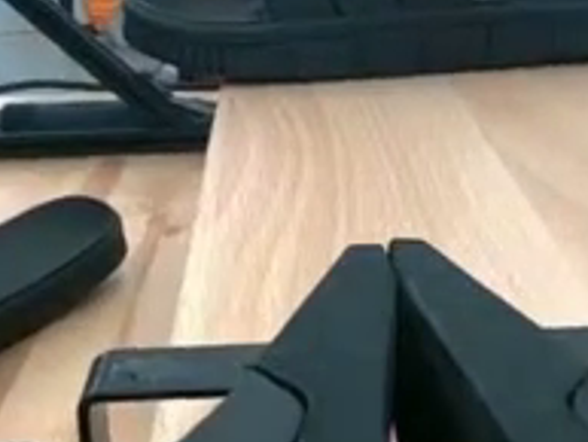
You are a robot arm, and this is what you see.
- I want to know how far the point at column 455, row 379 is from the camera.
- around 77 mm
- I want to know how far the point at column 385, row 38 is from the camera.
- around 385 mm
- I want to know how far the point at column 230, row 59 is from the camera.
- around 378 mm
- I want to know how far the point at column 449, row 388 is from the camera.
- around 79 mm
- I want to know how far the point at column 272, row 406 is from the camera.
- around 69 mm
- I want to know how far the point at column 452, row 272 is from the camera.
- around 95 mm
